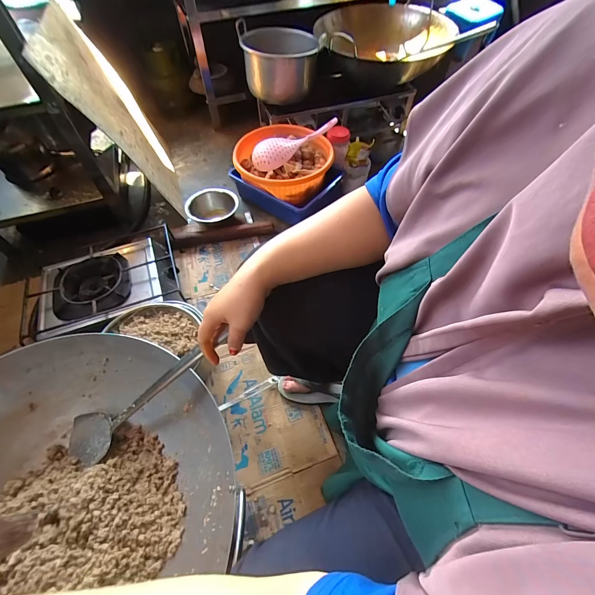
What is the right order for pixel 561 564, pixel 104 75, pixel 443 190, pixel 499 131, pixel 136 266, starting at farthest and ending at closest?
pixel 104 75
pixel 136 266
pixel 443 190
pixel 499 131
pixel 561 564

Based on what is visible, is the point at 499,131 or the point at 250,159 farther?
the point at 250,159

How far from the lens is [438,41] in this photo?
4.180ft

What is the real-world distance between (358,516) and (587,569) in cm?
24.8

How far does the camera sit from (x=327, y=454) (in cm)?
75.5

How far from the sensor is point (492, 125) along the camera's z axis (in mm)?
193

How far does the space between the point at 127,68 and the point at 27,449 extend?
147.3 cm

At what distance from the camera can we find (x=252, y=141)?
1197 mm

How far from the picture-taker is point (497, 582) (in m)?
0.123

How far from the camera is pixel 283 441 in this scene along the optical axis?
2.548 ft

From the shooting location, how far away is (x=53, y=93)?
783 millimetres

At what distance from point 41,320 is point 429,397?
107.8cm

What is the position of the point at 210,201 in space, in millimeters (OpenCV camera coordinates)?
(-340, -376, 1208)

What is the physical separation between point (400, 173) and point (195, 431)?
0.547 metres

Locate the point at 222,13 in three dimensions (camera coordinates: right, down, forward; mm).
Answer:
(-310, -1172, 1278)

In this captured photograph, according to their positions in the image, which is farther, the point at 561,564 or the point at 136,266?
the point at 136,266

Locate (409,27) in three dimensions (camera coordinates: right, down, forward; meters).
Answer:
(0.526, -1.275, 1.457)

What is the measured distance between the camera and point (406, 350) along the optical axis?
10.04 inches

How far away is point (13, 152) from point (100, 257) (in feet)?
1.797

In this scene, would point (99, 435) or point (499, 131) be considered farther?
point (99, 435)

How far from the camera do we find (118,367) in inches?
24.85

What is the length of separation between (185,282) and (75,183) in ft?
2.305

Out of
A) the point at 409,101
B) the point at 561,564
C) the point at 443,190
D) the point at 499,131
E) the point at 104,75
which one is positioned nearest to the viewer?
the point at 561,564
